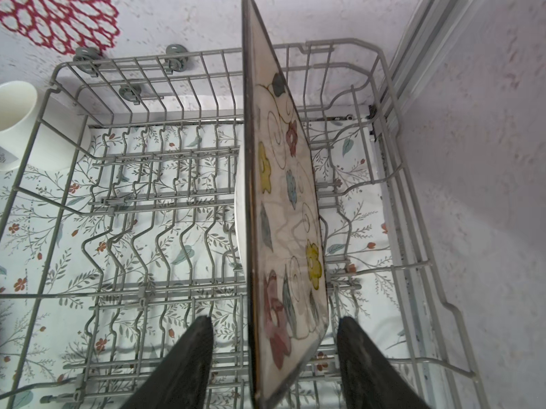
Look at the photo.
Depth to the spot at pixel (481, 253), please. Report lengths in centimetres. 23.8 cm
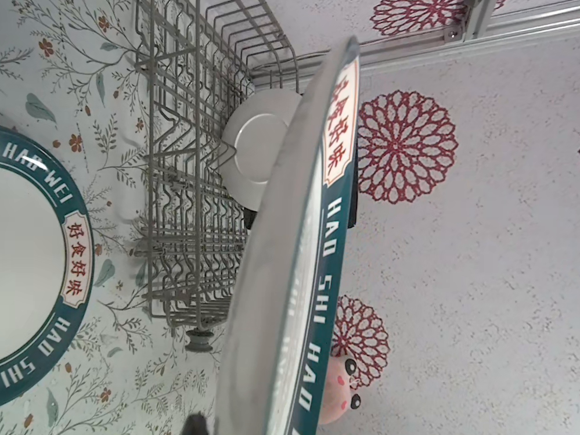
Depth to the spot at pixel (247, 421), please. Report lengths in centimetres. 6.8 cm
